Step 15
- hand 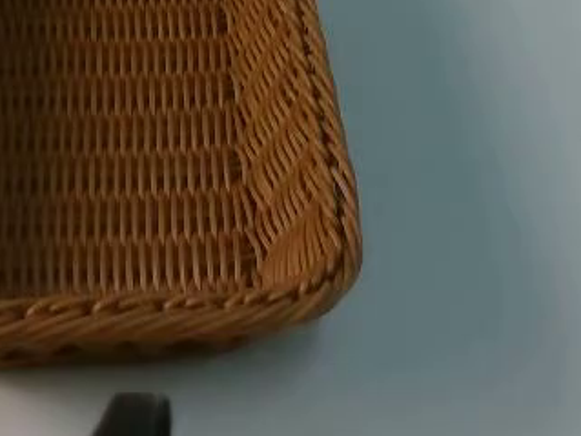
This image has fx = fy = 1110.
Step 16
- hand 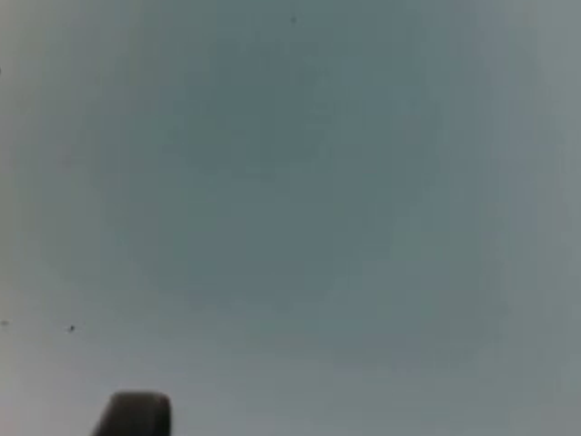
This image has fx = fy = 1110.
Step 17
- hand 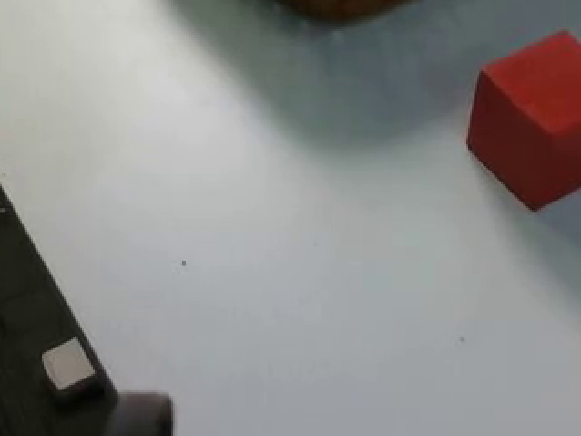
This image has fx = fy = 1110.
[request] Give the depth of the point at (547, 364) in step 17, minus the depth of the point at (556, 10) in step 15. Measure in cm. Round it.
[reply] -13 cm.
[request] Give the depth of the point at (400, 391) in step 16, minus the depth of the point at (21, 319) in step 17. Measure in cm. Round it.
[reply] -90 cm.
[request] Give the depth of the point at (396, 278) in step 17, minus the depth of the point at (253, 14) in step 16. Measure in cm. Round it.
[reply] -8 cm.
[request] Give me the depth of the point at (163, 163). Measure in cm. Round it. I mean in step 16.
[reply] 50 cm.
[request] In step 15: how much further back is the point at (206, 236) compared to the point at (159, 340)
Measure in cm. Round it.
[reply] 8 cm.
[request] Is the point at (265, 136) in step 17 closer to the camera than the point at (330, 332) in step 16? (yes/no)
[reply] No.
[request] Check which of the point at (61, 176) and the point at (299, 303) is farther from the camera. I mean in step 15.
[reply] The point at (61, 176).
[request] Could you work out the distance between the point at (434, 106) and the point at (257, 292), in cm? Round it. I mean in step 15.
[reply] 19 cm.
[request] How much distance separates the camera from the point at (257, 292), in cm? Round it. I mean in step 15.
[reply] 39 cm.
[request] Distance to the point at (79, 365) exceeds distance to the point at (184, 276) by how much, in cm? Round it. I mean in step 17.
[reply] 78 cm.
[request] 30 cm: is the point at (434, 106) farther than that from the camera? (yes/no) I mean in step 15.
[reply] Yes.
